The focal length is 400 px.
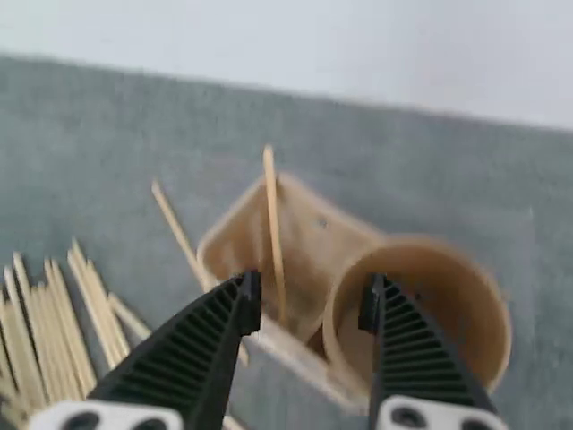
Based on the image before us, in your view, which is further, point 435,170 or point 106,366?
point 435,170

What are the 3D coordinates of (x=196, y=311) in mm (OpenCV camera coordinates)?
(-26, 25, 107)

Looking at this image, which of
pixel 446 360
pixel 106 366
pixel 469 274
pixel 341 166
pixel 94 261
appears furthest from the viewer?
pixel 341 166

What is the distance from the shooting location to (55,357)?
1.088 feet

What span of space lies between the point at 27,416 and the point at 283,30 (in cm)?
39.7

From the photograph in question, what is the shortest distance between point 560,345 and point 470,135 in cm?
22.8

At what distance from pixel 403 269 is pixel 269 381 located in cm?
19.0

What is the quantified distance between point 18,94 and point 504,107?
53.3 cm

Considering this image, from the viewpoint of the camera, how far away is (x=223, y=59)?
1.424ft

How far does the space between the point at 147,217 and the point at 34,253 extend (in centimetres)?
10.3

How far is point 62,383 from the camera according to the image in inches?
12.76

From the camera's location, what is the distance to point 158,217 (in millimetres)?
391

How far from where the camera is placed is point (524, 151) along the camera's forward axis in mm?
446

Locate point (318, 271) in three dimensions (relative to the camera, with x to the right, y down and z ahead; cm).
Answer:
(1.8, 4.5, 32.1)

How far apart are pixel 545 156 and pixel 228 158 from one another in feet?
1.13

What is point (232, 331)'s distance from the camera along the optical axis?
10.6 centimetres

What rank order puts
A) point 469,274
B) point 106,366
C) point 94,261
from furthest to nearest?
point 94,261, point 106,366, point 469,274

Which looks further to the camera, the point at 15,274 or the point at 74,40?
the point at 74,40

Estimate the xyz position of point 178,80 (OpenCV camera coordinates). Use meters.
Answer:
(-0.134, -0.155, 0.465)

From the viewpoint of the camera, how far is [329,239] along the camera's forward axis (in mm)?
258

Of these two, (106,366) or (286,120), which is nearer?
(106,366)

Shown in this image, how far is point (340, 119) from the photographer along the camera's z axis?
45.3 cm

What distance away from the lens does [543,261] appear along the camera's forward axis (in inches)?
15.43
